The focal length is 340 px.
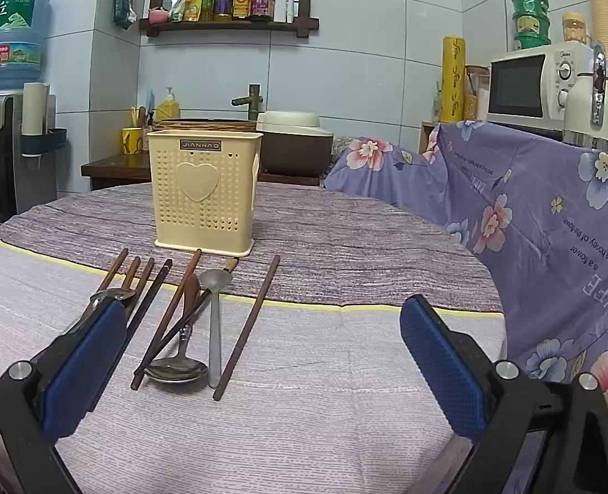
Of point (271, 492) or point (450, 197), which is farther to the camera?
point (450, 197)

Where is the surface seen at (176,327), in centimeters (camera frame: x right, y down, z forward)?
(-10.9, 7.3, 27.8)

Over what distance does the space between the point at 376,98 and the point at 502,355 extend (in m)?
1.31

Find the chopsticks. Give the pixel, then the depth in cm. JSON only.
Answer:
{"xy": [247, 328], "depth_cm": 30.0}

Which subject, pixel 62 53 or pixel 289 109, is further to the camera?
pixel 289 109

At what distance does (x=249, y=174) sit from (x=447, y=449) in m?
0.35

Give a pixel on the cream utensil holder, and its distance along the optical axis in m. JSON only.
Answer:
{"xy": [204, 197], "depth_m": 0.410}

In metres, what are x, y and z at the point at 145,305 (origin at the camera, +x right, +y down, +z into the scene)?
(-0.153, 0.062, 0.306)

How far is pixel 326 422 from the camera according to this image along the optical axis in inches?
8.22

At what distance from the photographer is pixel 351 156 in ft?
3.29

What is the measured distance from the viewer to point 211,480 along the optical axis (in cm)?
15.7

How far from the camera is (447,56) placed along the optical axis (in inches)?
43.67

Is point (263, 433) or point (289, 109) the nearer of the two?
point (263, 433)

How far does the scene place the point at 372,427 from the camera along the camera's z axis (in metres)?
0.21

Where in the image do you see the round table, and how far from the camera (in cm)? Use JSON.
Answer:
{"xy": [372, 242], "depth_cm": 52.1}

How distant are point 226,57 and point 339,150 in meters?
0.67

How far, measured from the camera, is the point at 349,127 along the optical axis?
4.598 feet

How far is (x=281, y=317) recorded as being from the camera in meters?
0.32

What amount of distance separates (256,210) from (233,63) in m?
0.97

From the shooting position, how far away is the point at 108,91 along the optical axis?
1034 millimetres

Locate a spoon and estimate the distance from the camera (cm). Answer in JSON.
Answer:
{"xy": [179, 364], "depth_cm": 23.5}

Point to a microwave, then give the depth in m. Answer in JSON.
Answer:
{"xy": [531, 88], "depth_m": 0.754}
